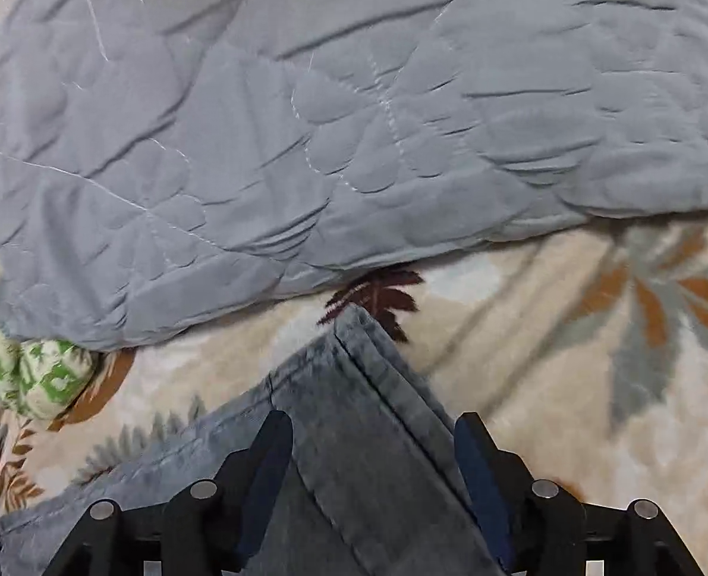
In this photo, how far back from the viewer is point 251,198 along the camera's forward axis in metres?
0.16

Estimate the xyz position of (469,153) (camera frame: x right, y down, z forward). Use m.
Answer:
(0.048, -0.058, 0.145)

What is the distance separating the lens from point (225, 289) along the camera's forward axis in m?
0.20

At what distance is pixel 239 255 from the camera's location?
181 mm

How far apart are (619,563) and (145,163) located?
230 mm

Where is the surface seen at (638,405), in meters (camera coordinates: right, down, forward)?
(0.125, 0.049, 0.119)

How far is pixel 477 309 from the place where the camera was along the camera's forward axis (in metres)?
0.17

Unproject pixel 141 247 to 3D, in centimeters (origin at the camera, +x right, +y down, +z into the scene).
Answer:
(-11.9, -2.5, 18.0)

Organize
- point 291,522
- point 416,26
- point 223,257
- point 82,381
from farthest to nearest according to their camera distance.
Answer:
point 82,381, point 223,257, point 291,522, point 416,26

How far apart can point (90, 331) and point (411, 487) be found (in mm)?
236

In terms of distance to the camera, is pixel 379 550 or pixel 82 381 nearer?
pixel 379 550

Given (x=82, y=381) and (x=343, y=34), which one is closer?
(x=343, y=34)

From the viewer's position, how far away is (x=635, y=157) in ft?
0.43

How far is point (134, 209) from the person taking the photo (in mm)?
169

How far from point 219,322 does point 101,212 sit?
4.30 inches

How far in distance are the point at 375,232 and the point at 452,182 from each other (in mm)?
43

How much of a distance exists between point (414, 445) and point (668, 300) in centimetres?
14.9

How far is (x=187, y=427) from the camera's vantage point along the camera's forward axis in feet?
0.66

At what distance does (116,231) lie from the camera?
176mm

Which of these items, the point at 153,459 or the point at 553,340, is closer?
the point at 553,340

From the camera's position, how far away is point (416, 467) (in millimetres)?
139

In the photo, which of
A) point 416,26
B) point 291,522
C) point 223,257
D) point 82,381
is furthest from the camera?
point 82,381

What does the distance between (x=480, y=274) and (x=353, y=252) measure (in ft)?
0.22
